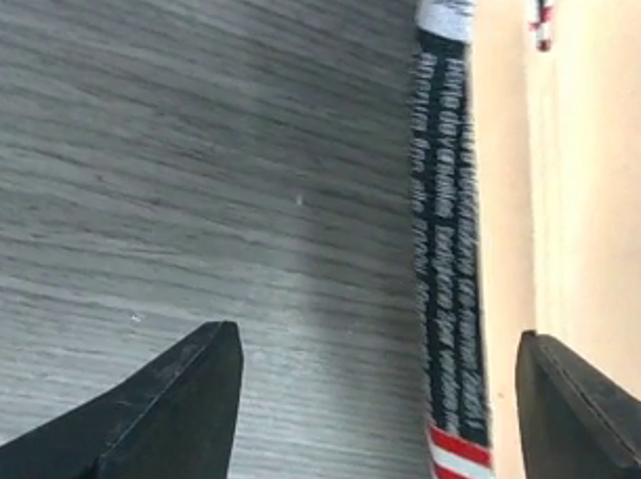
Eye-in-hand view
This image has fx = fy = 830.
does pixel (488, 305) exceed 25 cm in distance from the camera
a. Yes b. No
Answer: b. No
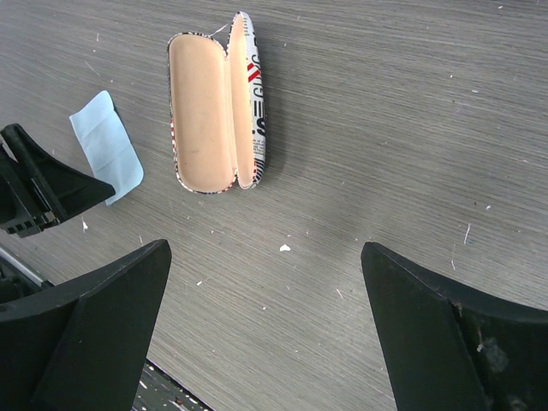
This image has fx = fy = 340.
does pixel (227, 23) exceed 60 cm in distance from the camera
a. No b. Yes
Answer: a. No
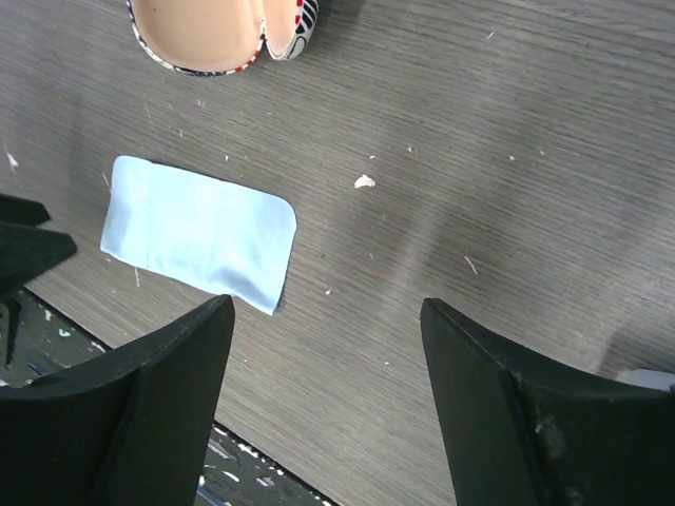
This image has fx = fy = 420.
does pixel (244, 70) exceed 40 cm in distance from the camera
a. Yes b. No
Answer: b. No
